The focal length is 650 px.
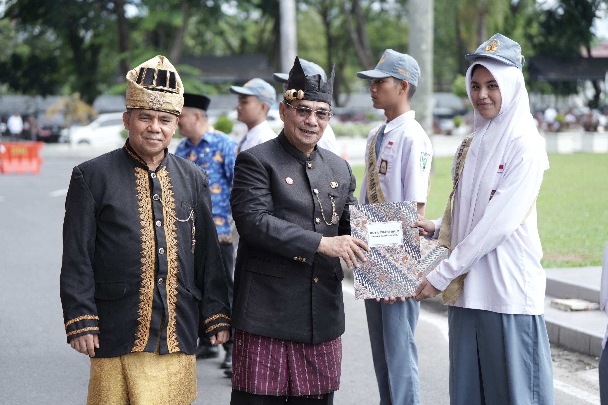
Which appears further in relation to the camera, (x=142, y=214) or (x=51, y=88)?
(x=51, y=88)

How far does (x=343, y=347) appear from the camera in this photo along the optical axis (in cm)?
602

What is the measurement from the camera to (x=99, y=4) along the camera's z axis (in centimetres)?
3634

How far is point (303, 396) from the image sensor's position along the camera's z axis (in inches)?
128

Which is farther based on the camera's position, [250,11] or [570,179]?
[250,11]

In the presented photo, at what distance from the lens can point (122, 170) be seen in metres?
3.09

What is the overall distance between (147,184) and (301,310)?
0.96 metres

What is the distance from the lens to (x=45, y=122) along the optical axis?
133ft

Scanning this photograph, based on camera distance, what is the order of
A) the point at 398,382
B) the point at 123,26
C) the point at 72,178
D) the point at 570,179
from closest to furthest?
the point at 72,178, the point at 398,382, the point at 570,179, the point at 123,26

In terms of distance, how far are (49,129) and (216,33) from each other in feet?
39.8

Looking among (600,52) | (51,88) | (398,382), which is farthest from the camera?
(600,52)

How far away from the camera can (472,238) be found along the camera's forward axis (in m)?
3.13

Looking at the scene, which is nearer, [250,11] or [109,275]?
[109,275]

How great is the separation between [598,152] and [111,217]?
26600 mm

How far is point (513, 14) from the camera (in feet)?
135

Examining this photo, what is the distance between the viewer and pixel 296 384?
10.4ft

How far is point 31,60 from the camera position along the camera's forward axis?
45.2 m

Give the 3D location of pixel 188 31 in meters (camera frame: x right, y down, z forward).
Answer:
(-8.67, -12.91, 49.19)

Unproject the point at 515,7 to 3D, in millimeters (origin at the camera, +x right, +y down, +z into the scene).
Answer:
(13333, -12357, 41250)

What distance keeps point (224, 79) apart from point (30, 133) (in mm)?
11556

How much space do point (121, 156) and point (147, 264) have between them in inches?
21.3

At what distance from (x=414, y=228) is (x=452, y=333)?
63 cm

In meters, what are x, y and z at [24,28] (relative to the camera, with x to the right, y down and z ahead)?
(-17.40, -10.85, 40.66)
